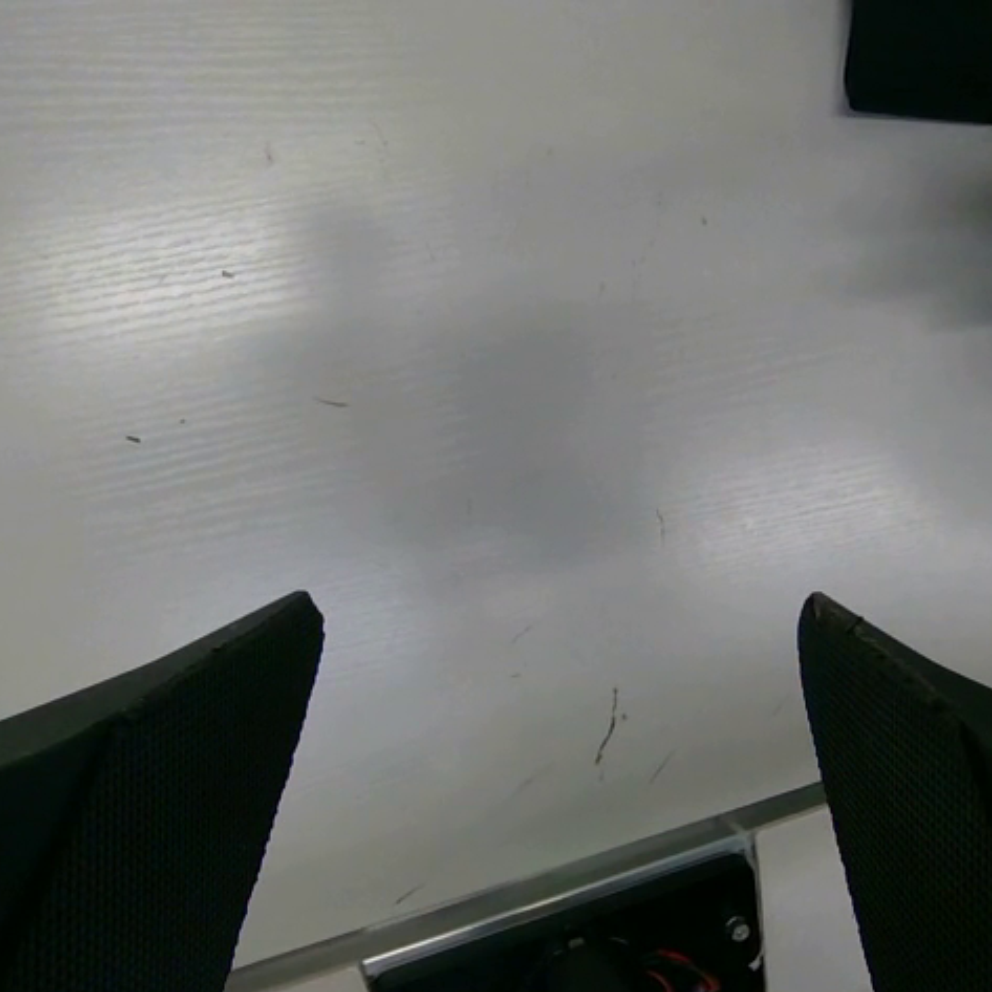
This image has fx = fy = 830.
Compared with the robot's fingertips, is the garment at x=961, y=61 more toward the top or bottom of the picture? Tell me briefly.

The garment at x=961, y=61 is closer to the top edge than the robot's fingertips.

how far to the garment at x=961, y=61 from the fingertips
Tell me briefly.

321 millimeters in a straight line.

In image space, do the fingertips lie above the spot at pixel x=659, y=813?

Yes.

